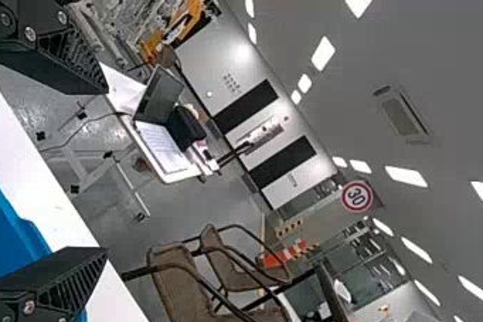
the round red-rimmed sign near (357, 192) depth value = 460cm
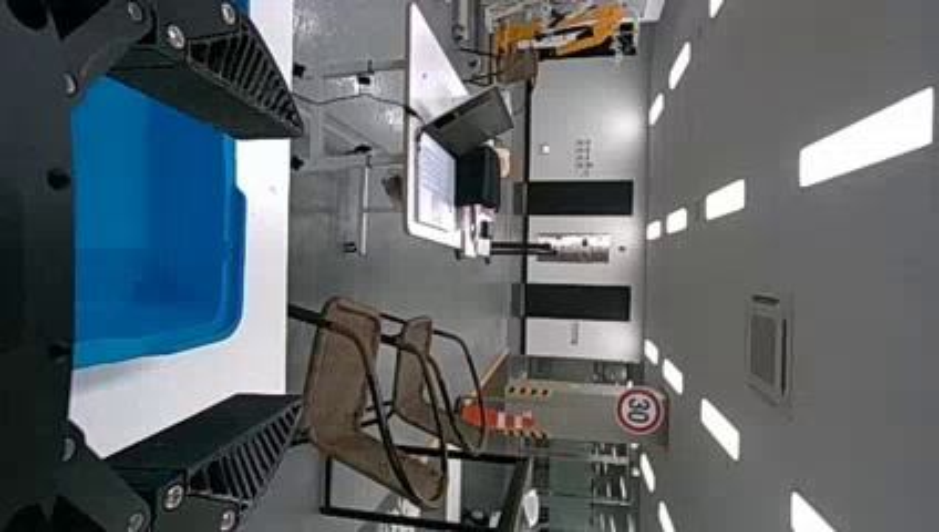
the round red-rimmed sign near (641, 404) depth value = 468cm
